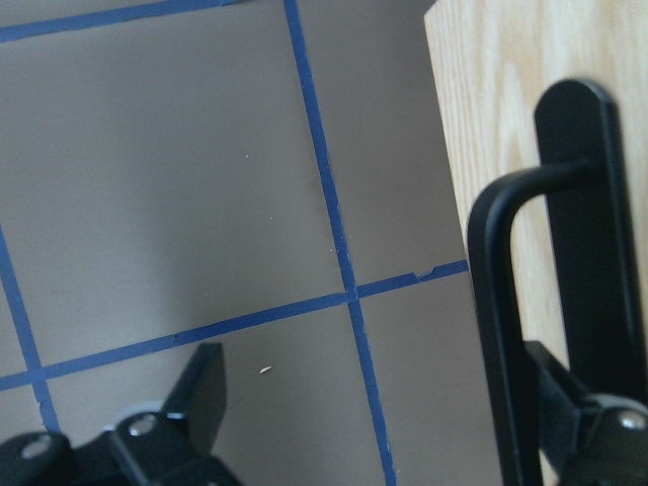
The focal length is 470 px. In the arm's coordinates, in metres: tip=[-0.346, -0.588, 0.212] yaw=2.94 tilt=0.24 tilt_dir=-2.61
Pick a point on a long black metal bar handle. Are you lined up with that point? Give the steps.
Long black metal bar handle: at (509, 372)
Where the gripper would land: (304, 279)
Gap right in the picture ≈ 0.033 m
Gap up in the picture ≈ 0.004 m
Picture right, in the arm's axes = (cos(yaw), sin(yaw)) = (cos(2.94), sin(2.94)) = (-0.980, 0.200)
Picture up, in the arm's axes = (-sin(yaw), cos(yaw)) = (-0.200, -0.980)
Move = gap right × picture right + gap up × picture up = 0.033 × (-0.980, 0.200) + 0.004 × (-0.200, -0.980) = (-0.033, 0.003) m
Goal = tip + move = (-0.346, -0.588) + (-0.033, 0.003) = (-0.379, -0.585) m
Distance to move = √((-0.033)² + 0.003²) = 0.033 m
Lined up (within 0.02 m)? 0.033 ≥ 0.02, so no
